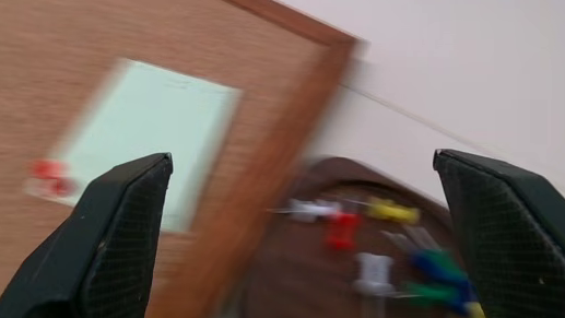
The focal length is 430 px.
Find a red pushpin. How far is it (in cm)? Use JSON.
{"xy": [343, 224], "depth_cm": 16.1}
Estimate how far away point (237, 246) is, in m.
0.142
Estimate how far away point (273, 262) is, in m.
0.145
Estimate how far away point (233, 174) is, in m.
0.165
